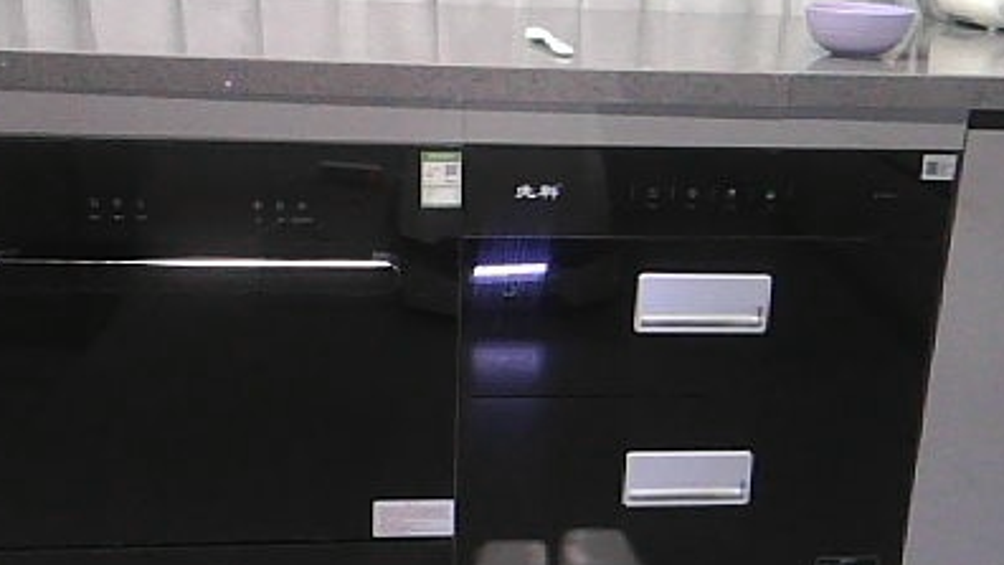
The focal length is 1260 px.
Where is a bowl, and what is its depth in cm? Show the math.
Location: (858, 26)
Edge pixels: (807, 30), (913, 30)
Span in the image = 913 - 807 = 106 px
Real span: about 12.4 cm
Distance from the camera = focal length * real span / span in the image = 1260 * 12.4 / 106 = 147.4 cm
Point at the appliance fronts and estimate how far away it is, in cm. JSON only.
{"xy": [193, 383], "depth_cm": 147.3}
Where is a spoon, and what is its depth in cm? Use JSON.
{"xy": [551, 41], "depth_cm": 151.5}
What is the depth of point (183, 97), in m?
1.366
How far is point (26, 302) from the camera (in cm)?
141.5
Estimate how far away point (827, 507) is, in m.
1.631
